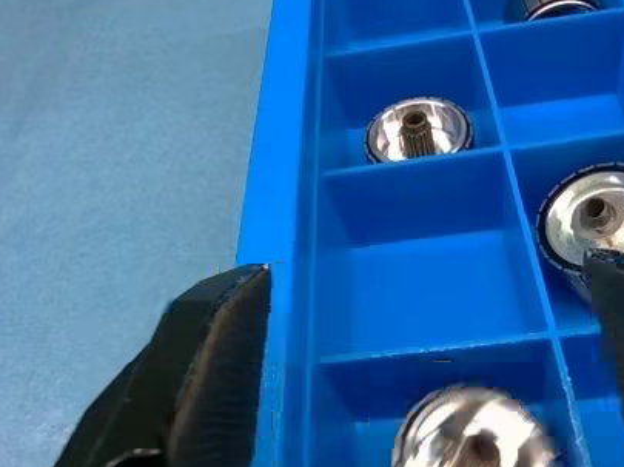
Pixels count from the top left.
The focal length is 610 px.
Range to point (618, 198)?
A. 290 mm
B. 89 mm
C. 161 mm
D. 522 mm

C. 161 mm

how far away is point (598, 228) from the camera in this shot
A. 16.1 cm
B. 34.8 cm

A. 16.1 cm

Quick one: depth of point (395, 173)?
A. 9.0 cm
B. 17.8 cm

B. 17.8 cm

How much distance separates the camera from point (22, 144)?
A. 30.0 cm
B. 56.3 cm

A. 30.0 cm

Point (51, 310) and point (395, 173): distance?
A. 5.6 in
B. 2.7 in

A. 5.6 in

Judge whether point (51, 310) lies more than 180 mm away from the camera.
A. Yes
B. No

A. Yes

